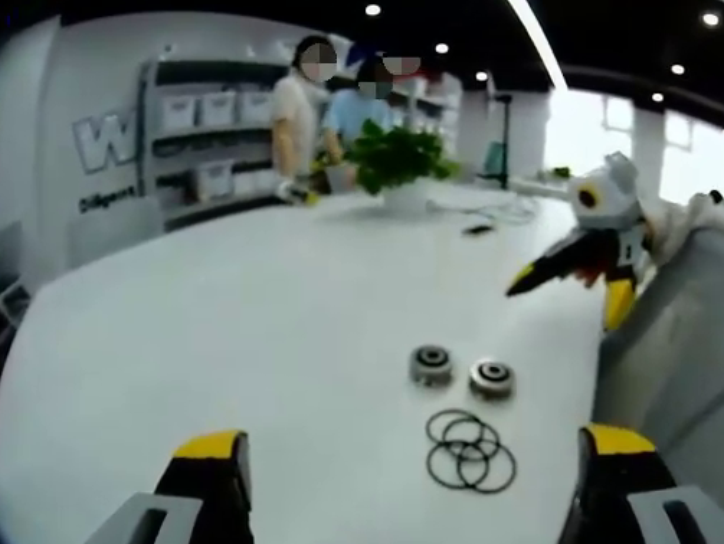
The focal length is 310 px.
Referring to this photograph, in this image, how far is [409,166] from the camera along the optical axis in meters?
0.853

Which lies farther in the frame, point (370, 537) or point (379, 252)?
point (379, 252)

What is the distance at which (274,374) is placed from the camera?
0.278m

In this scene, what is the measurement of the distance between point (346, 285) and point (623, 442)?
1.377ft

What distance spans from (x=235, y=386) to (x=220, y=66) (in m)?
2.425

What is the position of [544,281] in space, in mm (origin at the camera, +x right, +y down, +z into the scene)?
(208, 8, 307)

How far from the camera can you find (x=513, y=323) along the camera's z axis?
34.3 centimetres

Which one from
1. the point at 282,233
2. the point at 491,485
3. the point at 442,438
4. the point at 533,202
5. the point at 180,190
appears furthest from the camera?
the point at 180,190

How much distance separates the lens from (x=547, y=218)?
0.995 meters

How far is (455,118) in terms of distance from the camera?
4.214 meters

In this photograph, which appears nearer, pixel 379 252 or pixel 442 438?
pixel 442 438

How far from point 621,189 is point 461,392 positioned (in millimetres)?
260

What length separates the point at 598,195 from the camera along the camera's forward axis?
23.5 cm

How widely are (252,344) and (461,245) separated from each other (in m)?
0.488

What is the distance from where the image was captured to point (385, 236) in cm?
72.2

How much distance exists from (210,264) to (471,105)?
523.3 centimetres

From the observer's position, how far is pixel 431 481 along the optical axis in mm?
165

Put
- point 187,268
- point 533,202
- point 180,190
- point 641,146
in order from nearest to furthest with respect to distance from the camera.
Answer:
1. point 187,268
2. point 533,202
3. point 180,190
4. point 641,146

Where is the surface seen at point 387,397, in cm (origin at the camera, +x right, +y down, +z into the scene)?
(2.0, 10.7, 24.5)

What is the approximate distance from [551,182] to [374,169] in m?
3.714

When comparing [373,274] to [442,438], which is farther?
[373,274]

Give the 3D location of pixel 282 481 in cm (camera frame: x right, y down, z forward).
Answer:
(-6.0, 14.0, 16.9)

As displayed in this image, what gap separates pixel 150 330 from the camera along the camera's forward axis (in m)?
0.353
